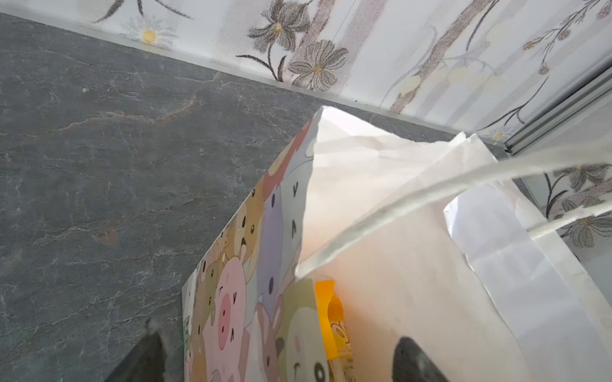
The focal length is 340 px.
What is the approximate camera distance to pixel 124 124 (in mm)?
394

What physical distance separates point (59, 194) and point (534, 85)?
89.1cm

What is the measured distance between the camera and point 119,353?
0.29m

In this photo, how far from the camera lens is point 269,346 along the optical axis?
5.44 inches

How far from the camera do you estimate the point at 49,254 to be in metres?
0.30

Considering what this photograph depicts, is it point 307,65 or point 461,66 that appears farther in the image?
point 461,66

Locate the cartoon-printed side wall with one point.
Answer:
[255,331]

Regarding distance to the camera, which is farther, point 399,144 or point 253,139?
point 253,139

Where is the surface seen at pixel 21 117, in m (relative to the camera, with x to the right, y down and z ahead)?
(-0.308, -0.074, 0.337)

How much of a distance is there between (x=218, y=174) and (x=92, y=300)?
187mm

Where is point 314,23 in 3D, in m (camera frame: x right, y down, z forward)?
(0.013, -0.255, 0.534)

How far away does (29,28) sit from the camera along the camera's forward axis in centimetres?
38.7

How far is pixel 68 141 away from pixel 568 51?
889mm

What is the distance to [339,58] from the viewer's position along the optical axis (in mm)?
599

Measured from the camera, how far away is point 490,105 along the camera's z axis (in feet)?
2.61

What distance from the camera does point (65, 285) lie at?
295mm

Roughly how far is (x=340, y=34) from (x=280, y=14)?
0.11 m

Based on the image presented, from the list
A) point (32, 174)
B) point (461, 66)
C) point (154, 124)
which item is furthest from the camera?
point (461, 66)
